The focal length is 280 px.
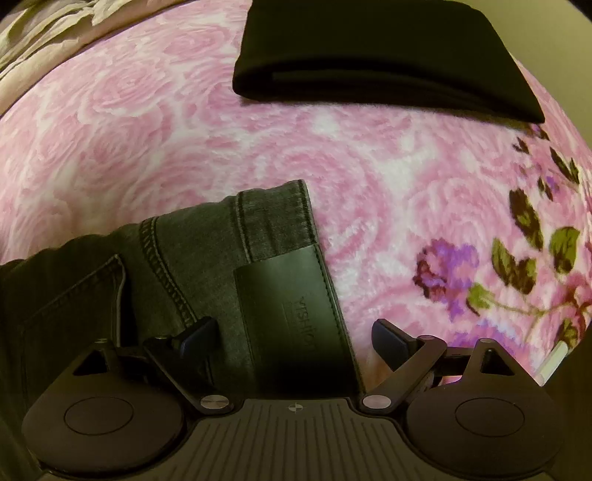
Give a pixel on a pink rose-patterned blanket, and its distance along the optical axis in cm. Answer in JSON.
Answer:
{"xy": [147, 140], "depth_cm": 21.3}

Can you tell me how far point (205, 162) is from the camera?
0.202 metres

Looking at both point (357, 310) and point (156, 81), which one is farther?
point (156, 81)

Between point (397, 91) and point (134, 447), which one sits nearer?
point (134, 447)

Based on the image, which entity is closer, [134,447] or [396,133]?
[134,447]

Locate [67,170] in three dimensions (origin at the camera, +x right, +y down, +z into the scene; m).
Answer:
(-0.248, -0.092, 0.208)

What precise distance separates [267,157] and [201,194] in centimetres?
5.8

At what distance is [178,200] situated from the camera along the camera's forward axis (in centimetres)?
19.2

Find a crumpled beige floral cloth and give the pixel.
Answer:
[48,29]

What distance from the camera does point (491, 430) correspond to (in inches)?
1.53

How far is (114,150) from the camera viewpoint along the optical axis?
0.211 m

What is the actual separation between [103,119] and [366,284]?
1.065 ft

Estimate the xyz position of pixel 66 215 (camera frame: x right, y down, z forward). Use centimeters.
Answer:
(-22.0, -3.9, 19.1)

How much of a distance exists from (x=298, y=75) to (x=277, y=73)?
0.057ft

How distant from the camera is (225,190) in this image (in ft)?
0.635

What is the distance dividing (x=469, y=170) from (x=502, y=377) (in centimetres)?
20.6

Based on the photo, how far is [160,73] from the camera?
25.0 centimetres

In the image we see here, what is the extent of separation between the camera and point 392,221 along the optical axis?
0.185 metres

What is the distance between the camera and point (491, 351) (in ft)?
0.237

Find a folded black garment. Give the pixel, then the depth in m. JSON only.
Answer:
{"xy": [374, 59], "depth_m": 0.183}
